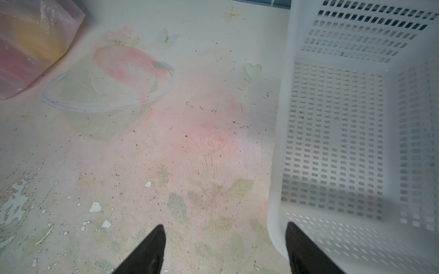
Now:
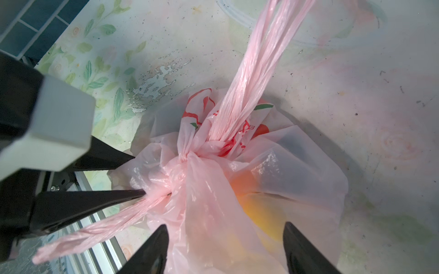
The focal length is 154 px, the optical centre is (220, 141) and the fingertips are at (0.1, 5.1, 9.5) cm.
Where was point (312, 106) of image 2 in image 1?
[158, 146]
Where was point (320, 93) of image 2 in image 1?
[158, 134]
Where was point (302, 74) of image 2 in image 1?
[141, 127]
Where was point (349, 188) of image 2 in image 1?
[205, 185]
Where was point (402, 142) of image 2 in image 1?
[216, 138]
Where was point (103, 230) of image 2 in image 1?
out of view
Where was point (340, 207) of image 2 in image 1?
[207, 200]
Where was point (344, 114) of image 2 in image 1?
[179, 140]
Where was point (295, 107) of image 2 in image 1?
[148, 153]
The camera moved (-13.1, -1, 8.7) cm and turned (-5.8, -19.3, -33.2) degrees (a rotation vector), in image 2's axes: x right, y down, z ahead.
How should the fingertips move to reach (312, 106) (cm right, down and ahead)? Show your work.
In image 1: (158, 146)
Lens distortion: small
Corrected for the turn = (158, 146) rotated by (5.8, 19.3, 33.2) degrees = (221, 113)
Disparity in x = 221 - 312 = -91 px
Pixels from centre = 221 - 220 = 1 px
Depth = (focal length · move right - pixels from centre · move ahead) / disparity = (154 · (-13.1) - 1 · 8.7) / (-91) = (-2017.4 - 8.7) / (-91) = -2026.1 / (-91) = 22.3 cm
Right of the camera ≈ 13.2 cm
Down from the camera ≈ -4.7 cm
Offset = (right, down, depth) - fingertips = (13.2, -4.7, 22.3) - (0.1, 5.1, 9.5) = (13.1, -9.8, 12.8) cm
Between the fingers? no
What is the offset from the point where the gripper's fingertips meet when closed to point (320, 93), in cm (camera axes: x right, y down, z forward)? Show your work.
In image 1: (158, 134)
Lens distortion: small
Corrected for the turn = (158, 134) rotated by (5.8, 19.3, 33.2) degrees = (227, 103)
Disparity in x = 227 - 320 = -93 px
Pixels from centre = 227 - 220 = 7 px
Depth = (focal length · move right - pixels from centre · move ahead) / disparity = (154 · (-13.1) - 7 · 8.7) / (-93) = (-2017.4 - 60.9) / (-93) = -2078.3 / (-93) = 22.3 cm
Right of the camera ≈ 14.3 cm
Down from the camera ≈ -6.6 cm
Offset = (right, down, depth) - fingertips = (14.3, -6.6, 22.3) - (0.1, 5.1, 9.5) = (14.2, -11.7, 12.8) cm
Between the fingers? no
